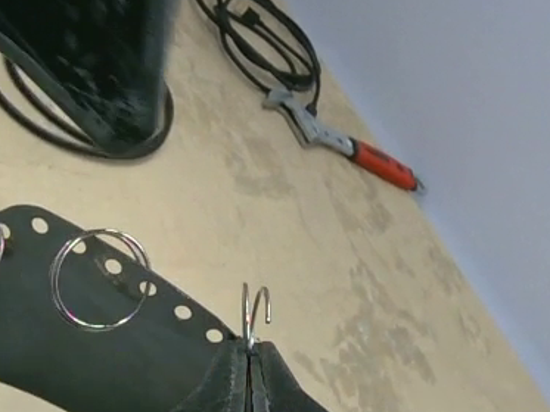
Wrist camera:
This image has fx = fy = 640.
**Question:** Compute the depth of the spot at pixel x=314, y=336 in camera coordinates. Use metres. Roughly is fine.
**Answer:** approx. 0.51 m

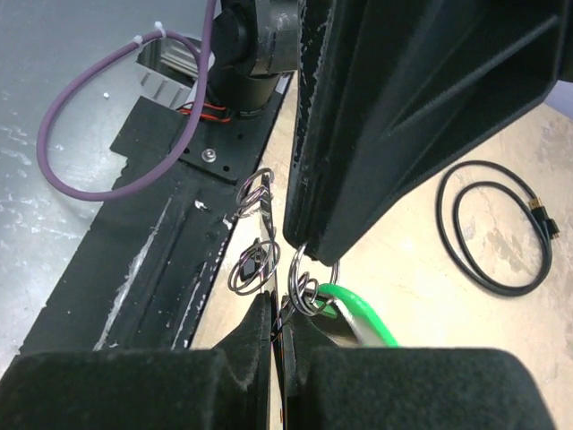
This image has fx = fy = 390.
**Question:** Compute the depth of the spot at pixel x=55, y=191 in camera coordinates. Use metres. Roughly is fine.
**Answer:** approx. 0.31 m

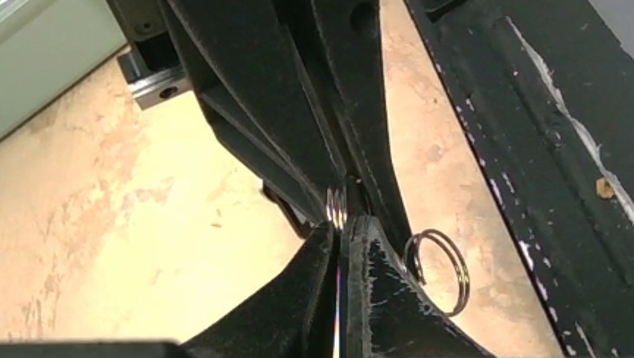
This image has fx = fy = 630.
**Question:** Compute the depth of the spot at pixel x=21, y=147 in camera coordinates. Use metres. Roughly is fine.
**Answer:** approx. 0.70 m

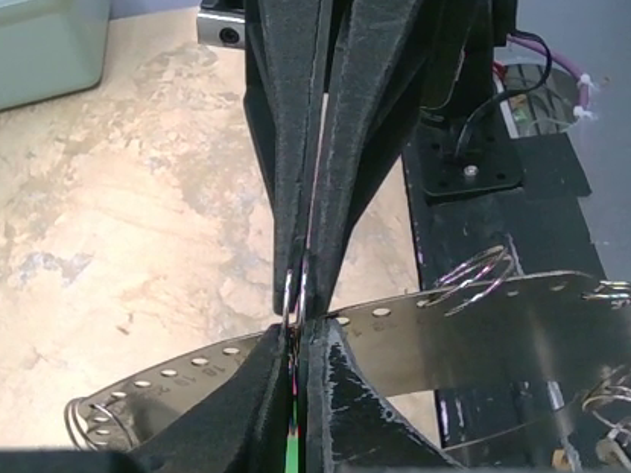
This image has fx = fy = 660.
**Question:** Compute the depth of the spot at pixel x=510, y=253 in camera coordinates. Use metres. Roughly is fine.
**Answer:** approx. 0.42 m

